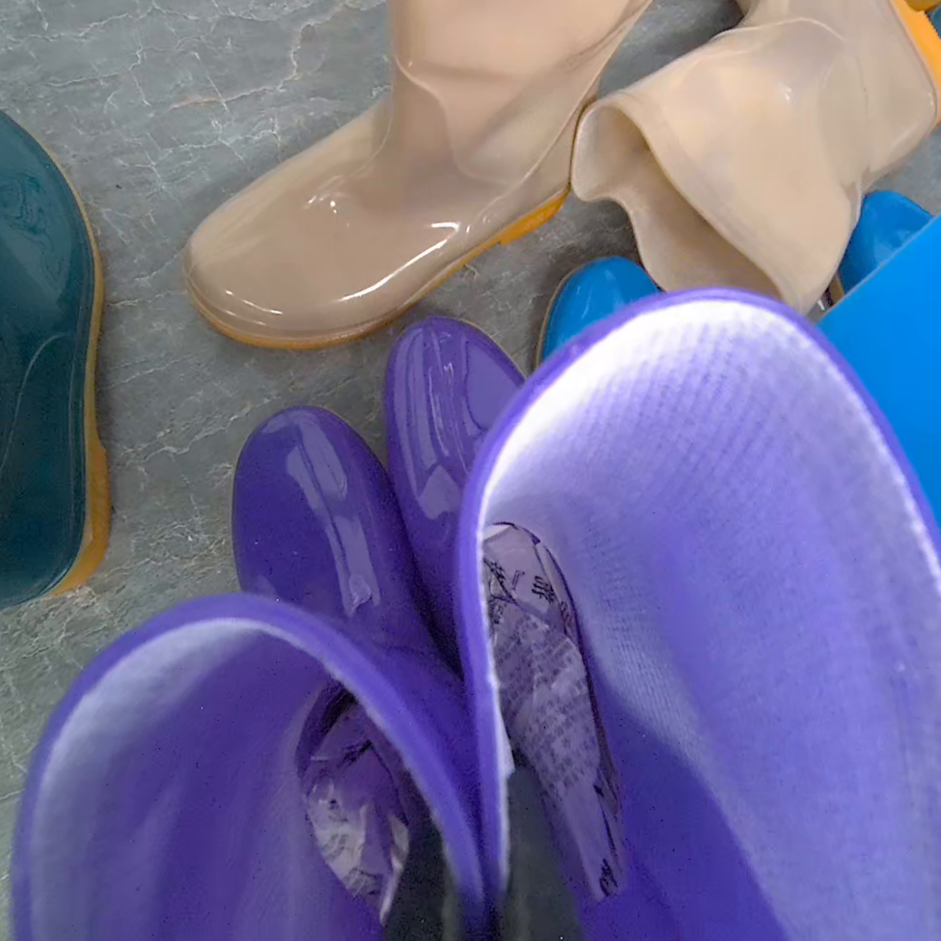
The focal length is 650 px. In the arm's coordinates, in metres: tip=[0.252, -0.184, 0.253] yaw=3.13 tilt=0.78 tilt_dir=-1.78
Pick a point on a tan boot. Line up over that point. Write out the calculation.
Tan boot: at (736, 152)
Spot straight below the gripper: (389, 683)
Error right in the picture ≈ 0.168 m
Error up in the picture ≈ 0.250 m
Picture right, in the arm's axes = (cos(yaw), sin(yaw)) = (cos(3.13), sin(3.13)) = (-1.000, 0.012)
Picture up, in the arm's axes = (-sin(yaw), cos(yaw)) = (-0.012, -1.000)
Move = error right × picture right + error up × picture up = 0.168 × (-1.000, 0.012) + 0.250 × (-0.012, -1.000) = (-0.171, -0.248) m
Goal = tip + move = (0.252, -0.184) + (-0.171, -0.248) = (0.081, -0.432) m
Length of the move = √((-0.171)² + (-0.248)²) = 0.301 m
Lined up already (within 0.02 m)? 0.301 ≥ 0.02, so no
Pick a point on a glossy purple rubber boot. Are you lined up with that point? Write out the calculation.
Glossy purple rubber boot: at (454, 381)
Spot straight below the gripper: (389, 683)
Error right in the picture ≈ 0.024 m
Error up in the picture ≈ 0.135 m
Picture right, in the arm's axes = (cos(yaw), sin(yaw)) = (cos(3.13), sin(3.13)) = (-1.000, 0.012)
Picture up, in the arm's axes = (-sin(yaw), cos(yaw)) = (-0.012, -1.000)
Move = error right × picture right + error up × picture up = 0.024 × (-1.000, 0.012) + 0.135 × (-0.012, -1.000) = (-0.026, -0.135) m
Goal = tip + move = (0.252, -0.184) + (-0.026, -0.135) = (0.226, -0.319) m
Length of the move = √((-0.026)² + (-0.135)²) = 0.137 m
Lined up (within 0.02 m)? 0.137 ≥ 0.02, so no
